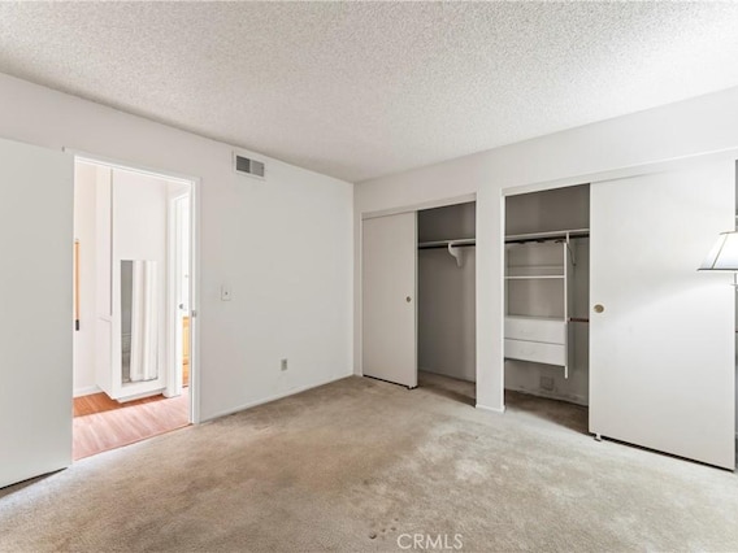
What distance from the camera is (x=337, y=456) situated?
2.51 m

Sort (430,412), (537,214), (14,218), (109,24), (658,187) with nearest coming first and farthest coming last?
(109,24)
(14,218)
(658,187)
(430,412)
(537,214)

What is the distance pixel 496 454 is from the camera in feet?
8.27

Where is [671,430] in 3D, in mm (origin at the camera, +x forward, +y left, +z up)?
(2506, -2121, -1082)

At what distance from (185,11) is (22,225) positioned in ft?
5.40

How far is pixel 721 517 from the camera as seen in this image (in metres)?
1.86

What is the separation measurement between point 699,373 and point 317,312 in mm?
3363

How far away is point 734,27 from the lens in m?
1.74

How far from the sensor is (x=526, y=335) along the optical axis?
3587mm

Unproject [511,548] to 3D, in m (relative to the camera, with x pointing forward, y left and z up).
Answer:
(1.65, -0.66, -1.26)

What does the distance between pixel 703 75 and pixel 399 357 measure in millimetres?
3413

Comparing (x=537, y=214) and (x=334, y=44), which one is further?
(x=537, y=214)

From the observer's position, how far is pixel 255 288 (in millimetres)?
3547

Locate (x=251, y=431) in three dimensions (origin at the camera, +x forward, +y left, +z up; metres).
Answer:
(2.92, 0.95, -1.26)

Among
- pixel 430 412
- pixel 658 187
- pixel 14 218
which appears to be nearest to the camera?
pixel 14 218

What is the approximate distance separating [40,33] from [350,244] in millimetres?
3254

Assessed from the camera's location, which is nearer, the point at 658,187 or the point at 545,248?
the point at 658,187

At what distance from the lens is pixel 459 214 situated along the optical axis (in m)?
4.68

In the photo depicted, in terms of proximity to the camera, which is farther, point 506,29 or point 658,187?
point 658,187

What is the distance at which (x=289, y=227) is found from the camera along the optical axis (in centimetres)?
387

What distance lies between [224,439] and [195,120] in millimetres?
2487

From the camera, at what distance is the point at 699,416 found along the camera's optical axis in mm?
2406

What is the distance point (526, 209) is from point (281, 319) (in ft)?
9.72
